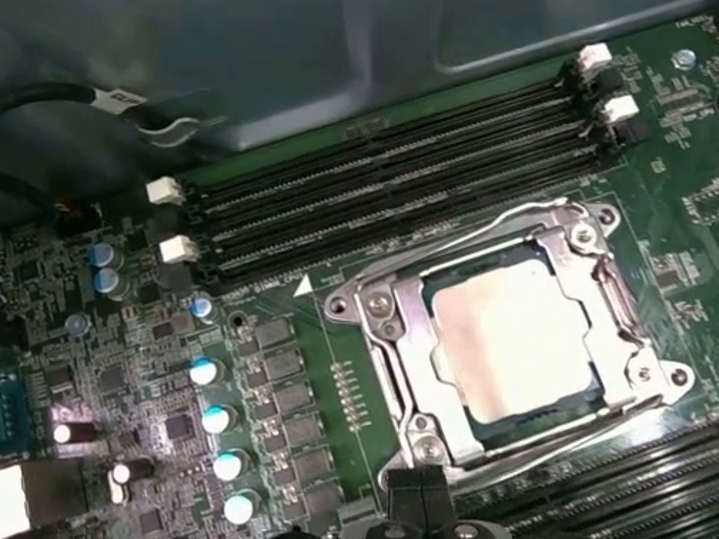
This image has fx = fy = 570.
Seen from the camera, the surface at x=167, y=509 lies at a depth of 17 centimeters.
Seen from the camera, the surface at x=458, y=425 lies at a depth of 17 centimeters.
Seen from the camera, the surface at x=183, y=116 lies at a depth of 18 centimeters.
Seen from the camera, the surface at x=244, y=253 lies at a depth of 19 centimeters.
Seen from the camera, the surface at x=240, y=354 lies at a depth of 18 centimeters.
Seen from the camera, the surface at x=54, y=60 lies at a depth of 14 centimeters.
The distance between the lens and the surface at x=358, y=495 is 17 centimeters.
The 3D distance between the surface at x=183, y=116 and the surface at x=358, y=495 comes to 13 centimeters.
